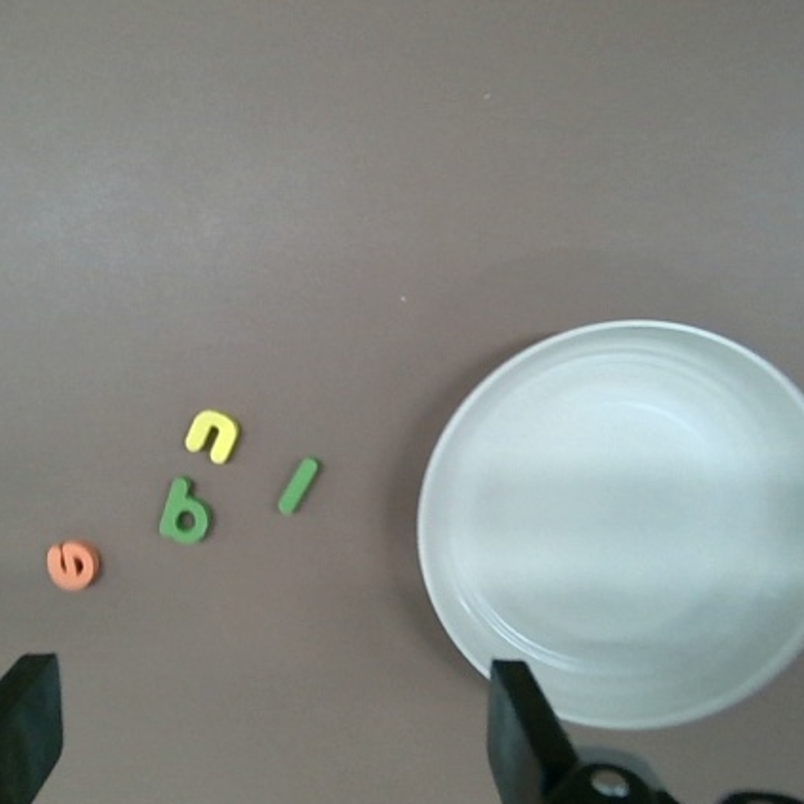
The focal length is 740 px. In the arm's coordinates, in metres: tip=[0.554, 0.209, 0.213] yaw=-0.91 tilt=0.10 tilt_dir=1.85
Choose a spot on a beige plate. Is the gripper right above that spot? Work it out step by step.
Beige plate: pixel (633, 523)
Going straight down, the gripper lands at: (346, 490)
Error right in the image ≈ 0.146 m
Error up in the image ≈ -0.016 m
Image right, in the arm's axes = (cos(yaw), sin(yaw)) = (cos(-0.91), sin(-0.91)) = (0.614, -0.790)
Image up, in the arm's axes = (-sin(yaw), cos(yaw)) = (0.790, 0.614)
Move = error right × image right + error up × image up = 0.146 × (0.614, -0.790) + (-0.016) × (0.790, 0.614) = (0.077, -0.125) m
Goal = tip + move = (0.554, 0.209) + (0.077, -0.125) = (0.631, 0.084) m
Length of the move = √(0.077² + (-0.125)²) = 0.147 m
Lined up (within 0.02 m)? 0.147 ≥ 0.02, so no
